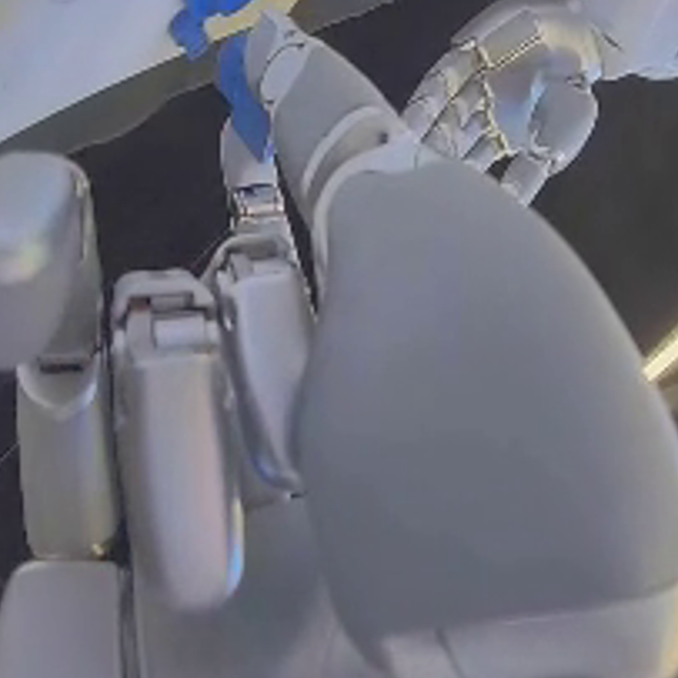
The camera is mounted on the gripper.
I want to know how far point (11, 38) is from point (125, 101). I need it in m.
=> Estimated: 0.147 m.
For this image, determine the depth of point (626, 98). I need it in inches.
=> 33.8 in from the camera.
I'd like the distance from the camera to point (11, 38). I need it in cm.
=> 13.2 cm.
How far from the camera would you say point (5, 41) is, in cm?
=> Depth: 13.0 cm.
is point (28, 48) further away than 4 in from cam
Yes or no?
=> Yes
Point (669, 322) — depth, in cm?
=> Estimated at 105.1 cm.
